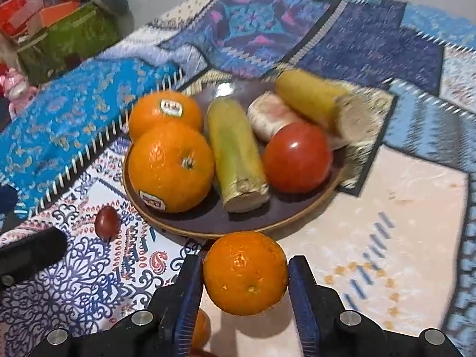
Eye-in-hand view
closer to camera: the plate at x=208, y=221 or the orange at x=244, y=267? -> The orange.
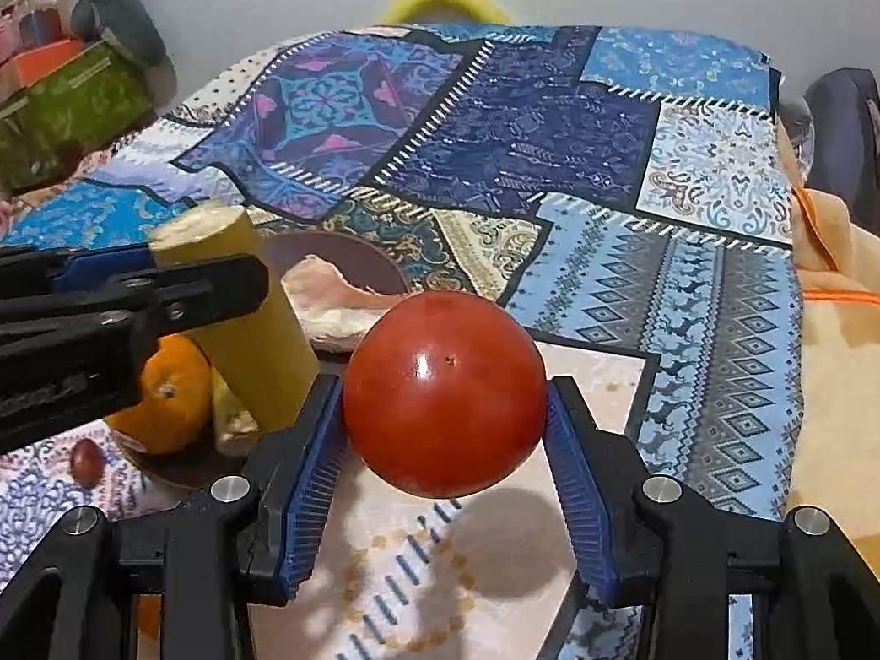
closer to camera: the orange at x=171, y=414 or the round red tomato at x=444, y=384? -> The round red tomato.
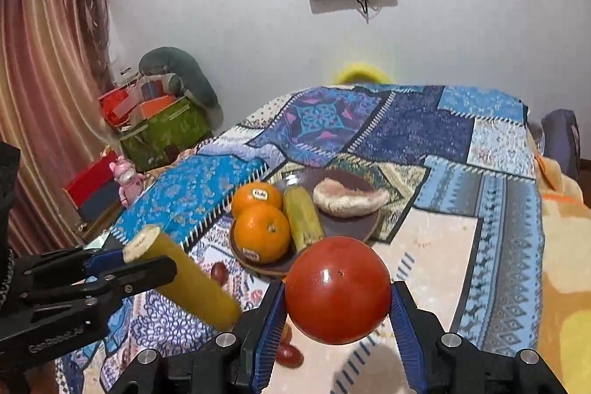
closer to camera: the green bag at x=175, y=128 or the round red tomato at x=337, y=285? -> The round red tomato.
